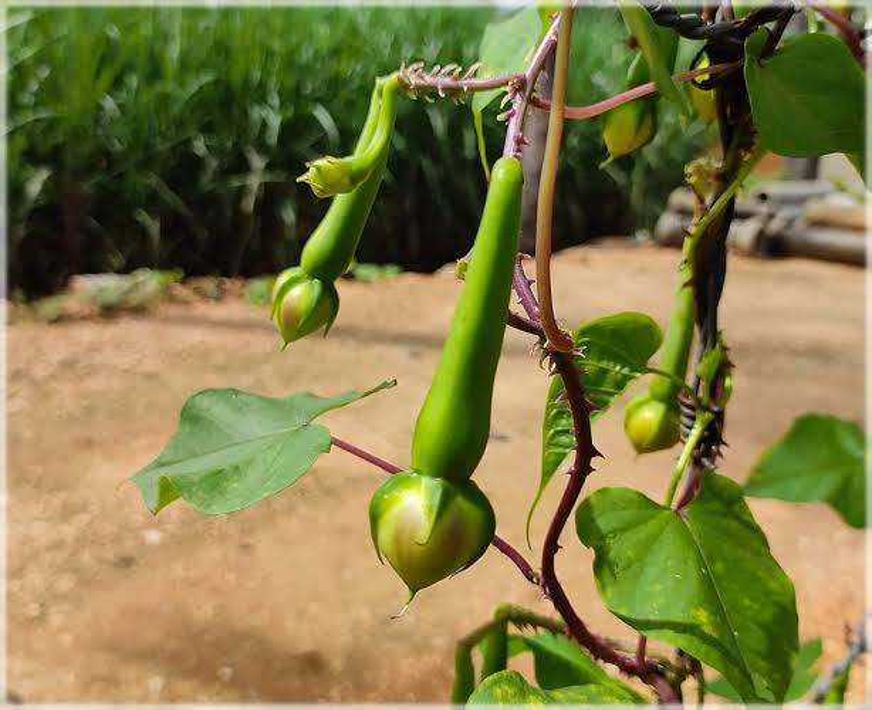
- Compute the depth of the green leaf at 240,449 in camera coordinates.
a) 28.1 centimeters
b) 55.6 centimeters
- a
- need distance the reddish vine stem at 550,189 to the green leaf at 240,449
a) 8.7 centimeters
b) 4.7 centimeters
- a
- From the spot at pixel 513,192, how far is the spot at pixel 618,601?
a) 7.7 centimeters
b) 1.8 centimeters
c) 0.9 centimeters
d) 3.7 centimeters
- a
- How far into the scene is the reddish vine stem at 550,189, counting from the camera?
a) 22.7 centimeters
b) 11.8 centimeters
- a
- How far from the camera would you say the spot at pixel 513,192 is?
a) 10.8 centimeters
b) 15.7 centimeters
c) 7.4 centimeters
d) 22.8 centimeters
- d
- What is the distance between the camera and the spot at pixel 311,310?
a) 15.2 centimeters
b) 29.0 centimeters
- b
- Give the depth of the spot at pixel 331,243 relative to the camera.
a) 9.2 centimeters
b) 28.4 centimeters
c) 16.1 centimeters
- b
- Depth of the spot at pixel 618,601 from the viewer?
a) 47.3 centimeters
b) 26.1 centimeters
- b
